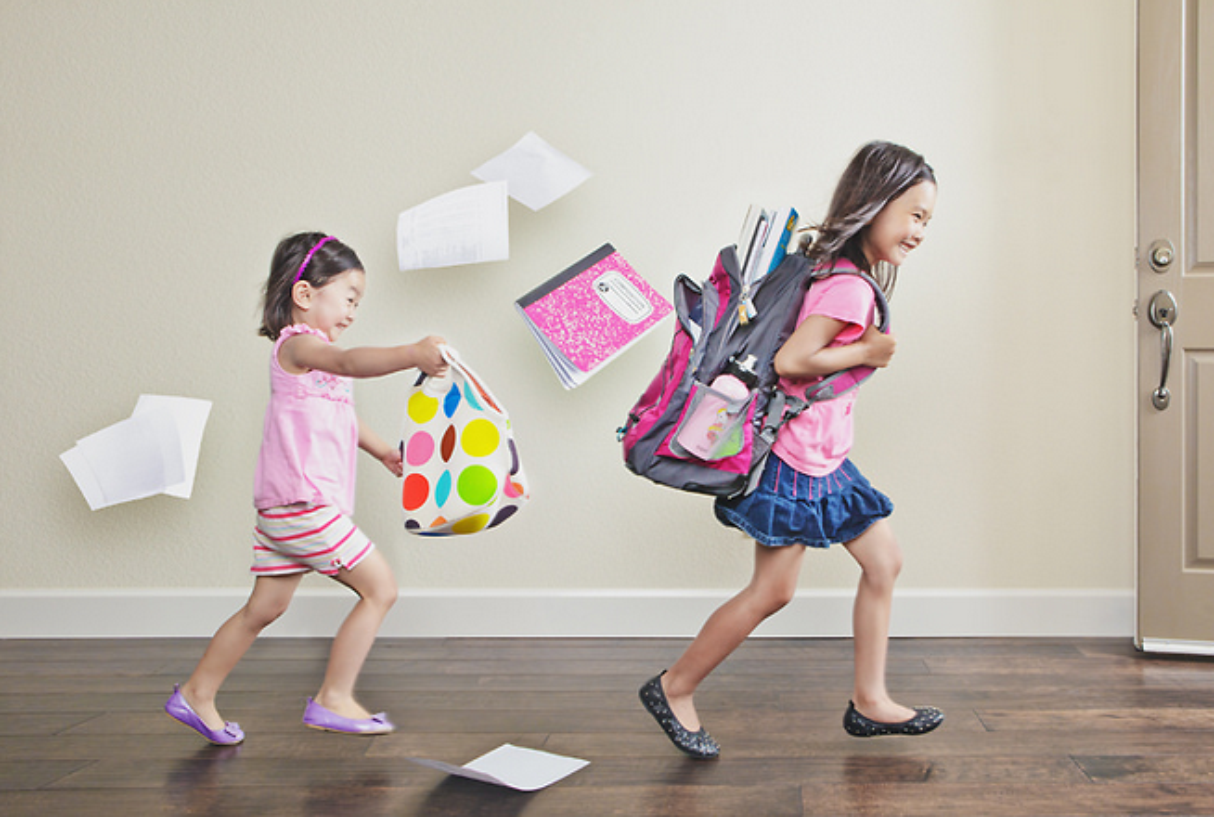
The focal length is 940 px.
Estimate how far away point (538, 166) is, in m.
2.303
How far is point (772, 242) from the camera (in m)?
1.672
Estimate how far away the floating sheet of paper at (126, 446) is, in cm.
235.2
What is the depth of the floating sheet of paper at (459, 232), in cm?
226.2
